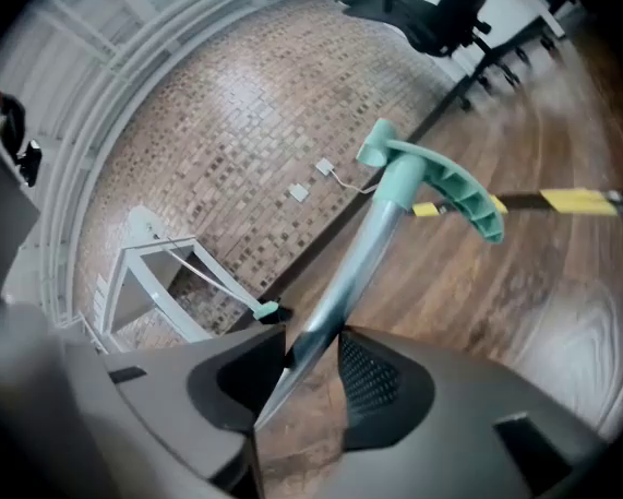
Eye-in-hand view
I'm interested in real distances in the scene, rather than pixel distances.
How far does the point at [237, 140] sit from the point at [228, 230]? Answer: 63.6cm
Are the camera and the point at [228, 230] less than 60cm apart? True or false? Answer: false
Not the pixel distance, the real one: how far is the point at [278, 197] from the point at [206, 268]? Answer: 72.1cm
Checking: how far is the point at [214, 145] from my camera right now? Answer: 93.5cm
